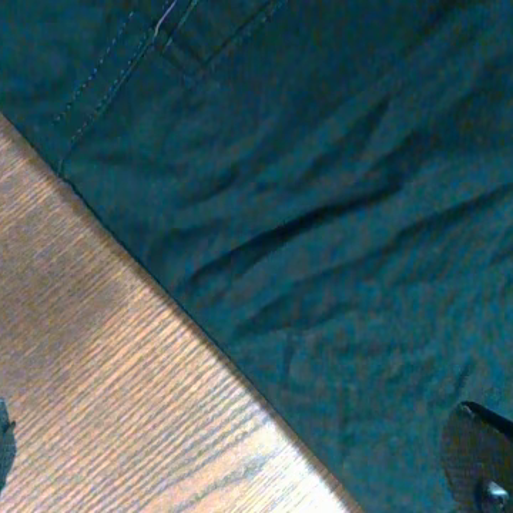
Operator: Please estimate how far the large dark navy garment located at column 381, row 171 lies ahead of the gripper tips along its pointing axis. (in inches) Just the number.
Robot: 5.2
Operator: sideways offset the large dark navy garment located at column 381, row 171 vs gripper
(in inches) Just the number. Use signs: + is left.
Robot: -2.7
Operator: wrist cam says up or down from the tool axis for the large dark navy garment located at column 381, row 171?
Robot: up
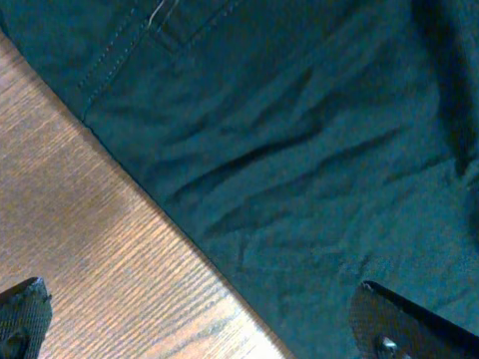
Operator: Please estimate how far the large dark navy garment located at column 307, row 121 lies ahead of the gripper tips along its pointing axis. (in inches) Just the number.
Robot: 5.2
Operator: sideways offset the large dark navy garment located at column 307, row 121 vs gripper
(in inches) Just the number. Positive means left.
Robot: -2.7
Operator: wrist cam says up or down from the tool axis for the large dark navy garment located at column 307, row 121?
Robot: up
